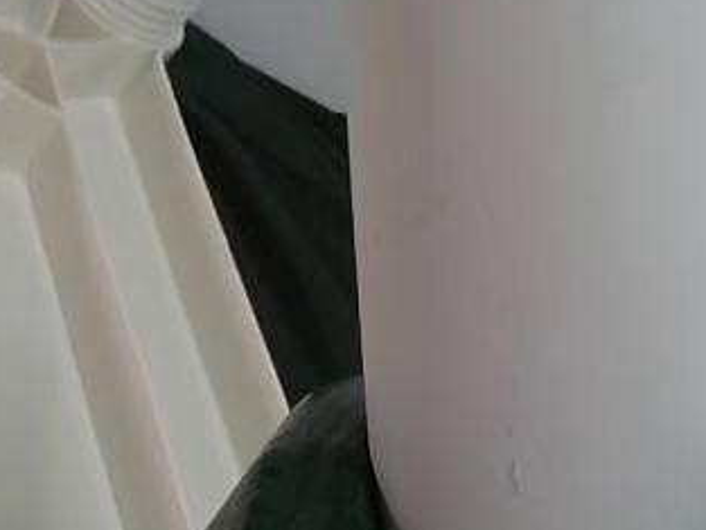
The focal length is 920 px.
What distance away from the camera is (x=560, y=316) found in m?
0.061

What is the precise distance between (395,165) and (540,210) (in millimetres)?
12

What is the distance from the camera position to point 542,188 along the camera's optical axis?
0.061 meters

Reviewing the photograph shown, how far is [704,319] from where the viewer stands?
0.062 m

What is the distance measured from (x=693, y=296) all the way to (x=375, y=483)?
2.9cm

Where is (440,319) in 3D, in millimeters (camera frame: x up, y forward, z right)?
(-4, 65, 6)

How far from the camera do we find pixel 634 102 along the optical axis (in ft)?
0.198

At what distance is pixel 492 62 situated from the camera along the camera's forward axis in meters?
0.062

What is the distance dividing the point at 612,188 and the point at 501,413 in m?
0.017

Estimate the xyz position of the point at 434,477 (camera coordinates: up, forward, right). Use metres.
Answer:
(-0.016, 0.066, 0.006)

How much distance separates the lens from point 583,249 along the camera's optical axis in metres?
0.061

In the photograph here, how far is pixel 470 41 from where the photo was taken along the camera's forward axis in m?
0.062

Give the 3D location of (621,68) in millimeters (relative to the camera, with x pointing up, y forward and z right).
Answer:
(13, 60, 18)

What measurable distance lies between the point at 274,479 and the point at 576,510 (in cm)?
2.3

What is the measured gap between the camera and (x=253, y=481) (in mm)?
71

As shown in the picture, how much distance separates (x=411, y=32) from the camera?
6.5cm
